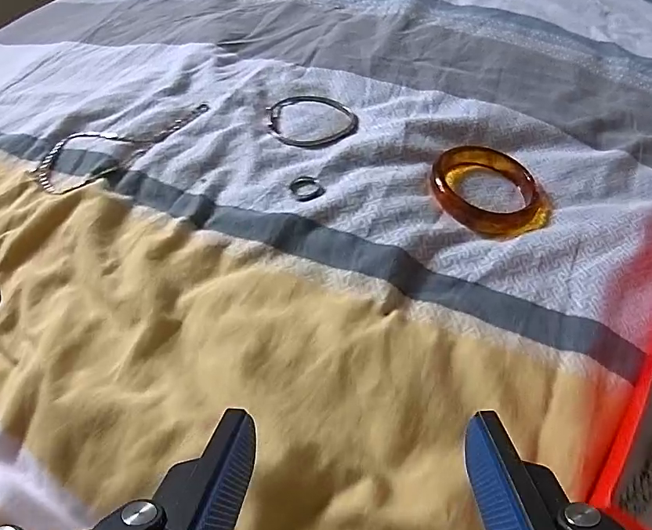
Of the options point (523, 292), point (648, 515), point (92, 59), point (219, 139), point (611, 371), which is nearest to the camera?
point (648, 515)

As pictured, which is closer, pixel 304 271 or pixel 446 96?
pixel 304 271

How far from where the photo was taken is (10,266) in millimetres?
277

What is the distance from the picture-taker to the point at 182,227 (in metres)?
0.294

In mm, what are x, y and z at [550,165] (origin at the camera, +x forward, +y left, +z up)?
(319, -161, 75)

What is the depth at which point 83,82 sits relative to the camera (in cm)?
44.1

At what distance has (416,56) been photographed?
421mm

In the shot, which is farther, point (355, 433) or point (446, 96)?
point (446, 96)

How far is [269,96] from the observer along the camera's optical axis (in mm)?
384

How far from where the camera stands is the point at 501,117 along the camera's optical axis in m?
0.348

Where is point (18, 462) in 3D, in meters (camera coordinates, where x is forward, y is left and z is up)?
(0.193, 0.158, -0.095)

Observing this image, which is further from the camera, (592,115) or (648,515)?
(592,115)

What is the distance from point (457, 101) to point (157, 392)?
0.305 metres

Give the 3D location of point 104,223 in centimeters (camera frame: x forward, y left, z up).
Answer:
(29.4, 14.6, 2.8)

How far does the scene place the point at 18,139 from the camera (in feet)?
1.256

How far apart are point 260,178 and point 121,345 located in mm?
144

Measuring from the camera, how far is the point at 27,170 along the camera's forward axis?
35.0 centimetres

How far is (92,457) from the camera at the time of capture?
0.631ft

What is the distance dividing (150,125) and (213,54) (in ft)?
0.388

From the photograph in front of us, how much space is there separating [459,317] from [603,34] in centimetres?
50.4

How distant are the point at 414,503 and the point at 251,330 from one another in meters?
0.115

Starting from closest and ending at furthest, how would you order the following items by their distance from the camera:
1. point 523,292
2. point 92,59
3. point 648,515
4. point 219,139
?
point 648,515, point 523,292, point 219,139, point 92,59

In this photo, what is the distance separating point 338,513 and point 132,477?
9.1 centimetres
